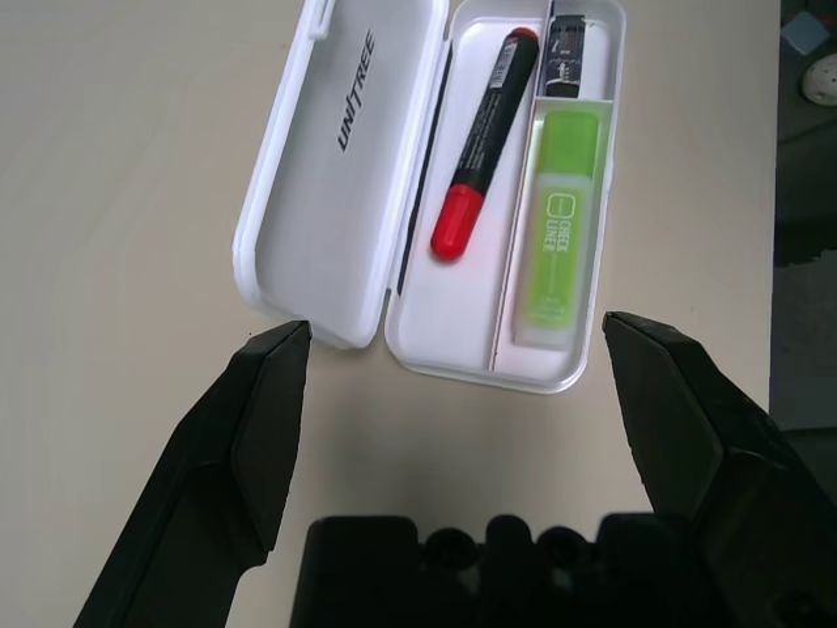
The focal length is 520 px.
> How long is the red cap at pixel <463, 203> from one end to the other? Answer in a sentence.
I'd guess 3.6cm.
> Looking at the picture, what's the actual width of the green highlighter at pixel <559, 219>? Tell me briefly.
Just about 2.6cm.
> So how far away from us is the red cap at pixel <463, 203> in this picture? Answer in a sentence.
That's 23.2cm.
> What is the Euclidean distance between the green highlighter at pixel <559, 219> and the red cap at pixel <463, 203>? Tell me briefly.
Roughly 4.3cm in a straight line.
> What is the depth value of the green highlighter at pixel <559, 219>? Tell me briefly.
Maybe 22.6cm.
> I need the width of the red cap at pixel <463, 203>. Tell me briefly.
1.5cm, roughly.
